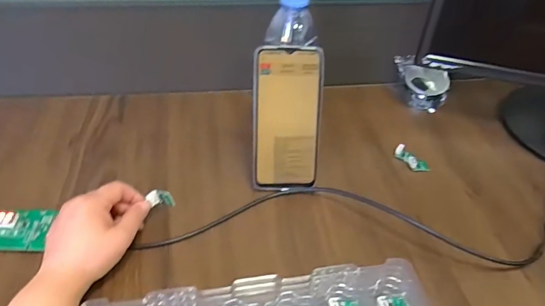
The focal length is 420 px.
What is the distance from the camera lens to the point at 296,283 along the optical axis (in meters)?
0.36

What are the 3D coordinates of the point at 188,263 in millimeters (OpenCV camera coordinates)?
(-84, 110, 417)

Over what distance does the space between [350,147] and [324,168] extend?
0.176 ft

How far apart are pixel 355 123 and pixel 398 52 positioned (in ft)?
0.49

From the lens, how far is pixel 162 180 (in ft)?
1.62

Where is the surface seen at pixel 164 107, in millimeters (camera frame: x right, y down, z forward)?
(-154, -65, 595)

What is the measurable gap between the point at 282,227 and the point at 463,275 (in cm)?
19.2

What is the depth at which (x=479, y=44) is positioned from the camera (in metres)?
1.03

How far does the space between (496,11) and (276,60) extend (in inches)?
30.69

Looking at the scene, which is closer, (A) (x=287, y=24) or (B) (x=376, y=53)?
(A) (x=287, y=24)

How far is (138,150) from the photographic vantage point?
526mm

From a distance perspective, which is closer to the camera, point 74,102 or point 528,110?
point 74,102

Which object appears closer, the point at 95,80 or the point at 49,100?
the point at 49,100

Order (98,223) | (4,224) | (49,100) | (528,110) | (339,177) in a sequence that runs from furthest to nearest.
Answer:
1. (528,110)
2. (49,100)
3. (339,177)
4. (4,224)
5. (98,223)

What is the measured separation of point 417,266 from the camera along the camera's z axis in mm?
433

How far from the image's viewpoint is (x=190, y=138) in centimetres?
55.6

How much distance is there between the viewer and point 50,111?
56.3cm

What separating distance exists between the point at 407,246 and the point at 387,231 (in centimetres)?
2.7

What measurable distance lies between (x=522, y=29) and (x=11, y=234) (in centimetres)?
101.9

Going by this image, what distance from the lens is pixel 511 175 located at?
536 millimetres

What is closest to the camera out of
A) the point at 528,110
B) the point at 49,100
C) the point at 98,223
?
the point at 98,223

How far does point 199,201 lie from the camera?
1.565 feet

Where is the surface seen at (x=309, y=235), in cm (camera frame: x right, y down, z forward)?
(4.0, 9.0, 45.2)
